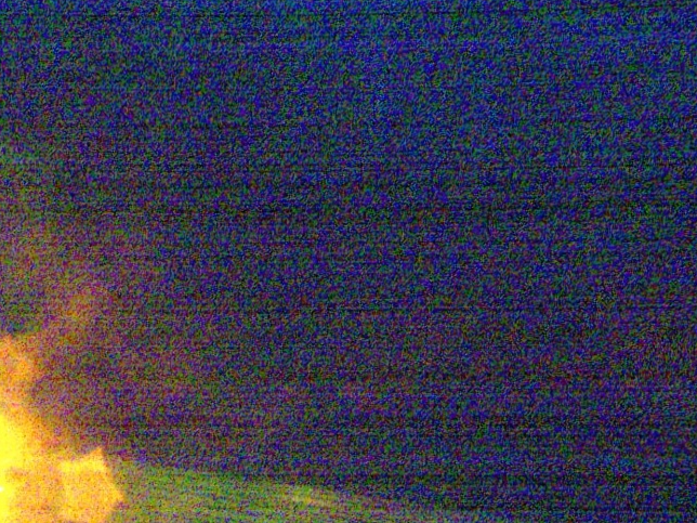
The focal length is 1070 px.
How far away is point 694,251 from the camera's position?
19.3 m

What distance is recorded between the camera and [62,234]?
980 centimetres

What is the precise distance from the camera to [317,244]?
77.0 feet

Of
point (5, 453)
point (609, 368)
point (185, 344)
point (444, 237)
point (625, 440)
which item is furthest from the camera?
point (185, 344)

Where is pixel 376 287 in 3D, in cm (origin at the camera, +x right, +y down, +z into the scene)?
(58, 62, 2641)

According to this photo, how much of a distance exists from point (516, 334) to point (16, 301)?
17956 millimetres

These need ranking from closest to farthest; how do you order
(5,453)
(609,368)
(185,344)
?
(5,453) → (609,368) → (185,344)

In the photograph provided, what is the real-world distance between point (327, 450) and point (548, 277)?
20.6 ft

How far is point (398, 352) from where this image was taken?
920 inches

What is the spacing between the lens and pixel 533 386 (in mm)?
23808

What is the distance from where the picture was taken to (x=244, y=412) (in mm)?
22179

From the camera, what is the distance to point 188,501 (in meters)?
13.4

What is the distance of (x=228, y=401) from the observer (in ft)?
82.1

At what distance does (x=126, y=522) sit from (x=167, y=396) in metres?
10.9

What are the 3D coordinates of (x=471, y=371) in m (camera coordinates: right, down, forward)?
(2.59, 2.32, 23.74)

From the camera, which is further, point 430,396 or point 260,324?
point 430,396

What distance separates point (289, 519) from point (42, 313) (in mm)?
5009

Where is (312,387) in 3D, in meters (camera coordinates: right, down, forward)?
(-0.83, 2.61, 23.39)

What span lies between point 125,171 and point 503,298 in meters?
13.8

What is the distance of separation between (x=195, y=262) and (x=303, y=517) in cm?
1710

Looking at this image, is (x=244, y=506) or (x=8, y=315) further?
(x=244, y=506)

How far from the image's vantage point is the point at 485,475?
64.5 feet
